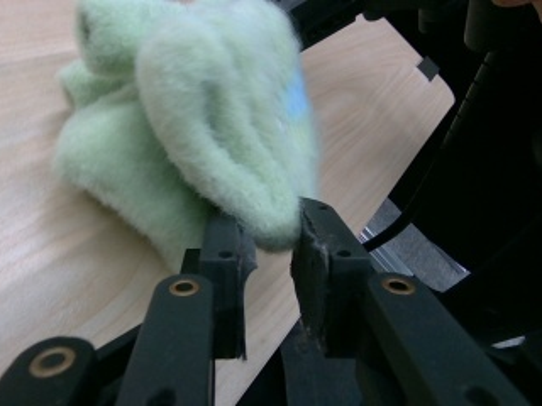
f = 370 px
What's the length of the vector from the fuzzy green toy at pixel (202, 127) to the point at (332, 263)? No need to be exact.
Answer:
About 4 centimetres.
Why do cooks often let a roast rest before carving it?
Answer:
Resting helps the meat hold on to its juices when it is cut.
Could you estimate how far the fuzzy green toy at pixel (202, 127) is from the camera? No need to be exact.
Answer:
9 centimetres, roughly.
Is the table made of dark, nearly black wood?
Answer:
No, it's light wood.
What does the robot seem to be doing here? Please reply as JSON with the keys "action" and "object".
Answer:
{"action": "gripping or handling", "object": "soft, fuzzy pale green item"}
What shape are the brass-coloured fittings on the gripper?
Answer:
They are round, like little rings.
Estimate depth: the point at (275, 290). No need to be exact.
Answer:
The point at (275, 290) sits about 14 centimetres away.
